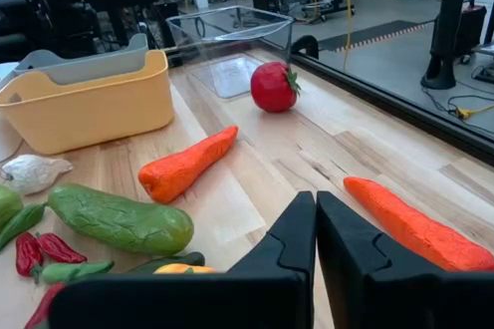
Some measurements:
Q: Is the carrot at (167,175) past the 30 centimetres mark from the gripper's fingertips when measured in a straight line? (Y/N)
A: N.
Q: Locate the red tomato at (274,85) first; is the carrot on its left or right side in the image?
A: Left.
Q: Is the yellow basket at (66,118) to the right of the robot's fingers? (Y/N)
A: N.
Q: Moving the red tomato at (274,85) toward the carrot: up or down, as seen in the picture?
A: Down.
